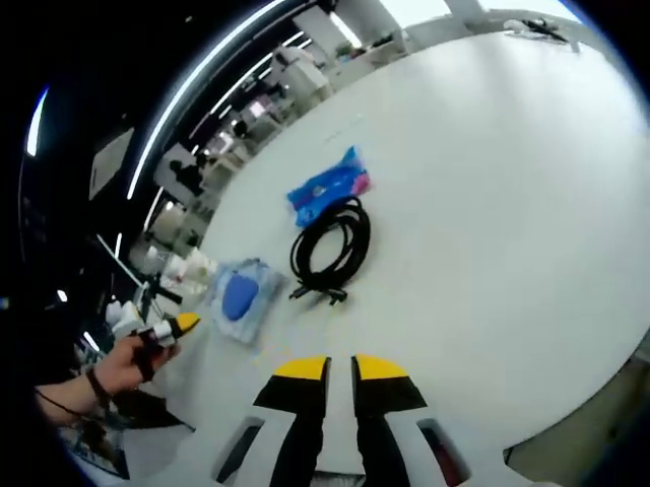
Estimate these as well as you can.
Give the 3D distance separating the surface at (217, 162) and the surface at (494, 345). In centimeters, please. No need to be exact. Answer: They're about 284 centimeters apart.
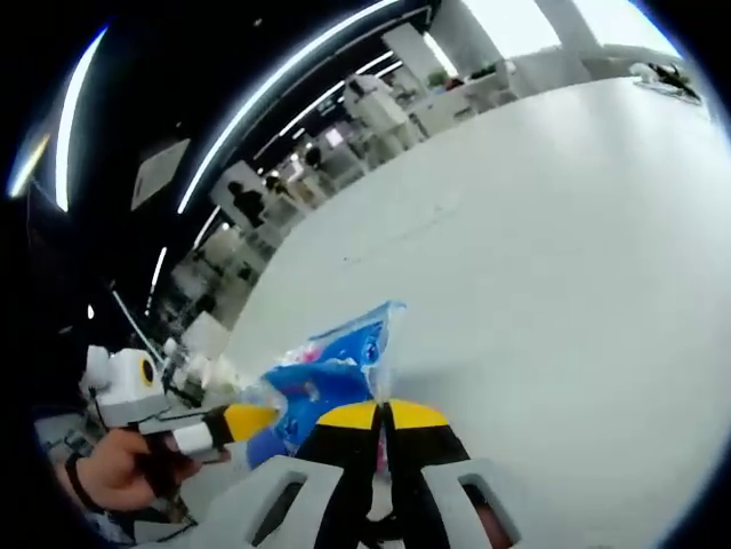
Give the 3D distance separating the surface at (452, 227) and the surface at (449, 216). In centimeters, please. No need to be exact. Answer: They're about 3 centimeters apart.
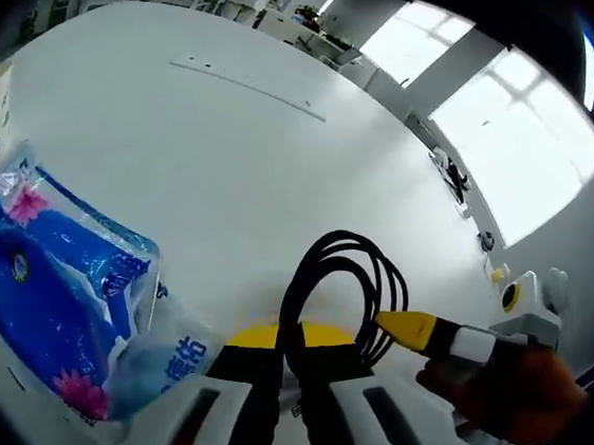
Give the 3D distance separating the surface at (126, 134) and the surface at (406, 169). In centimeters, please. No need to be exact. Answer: They're about 61 centimeters apart.
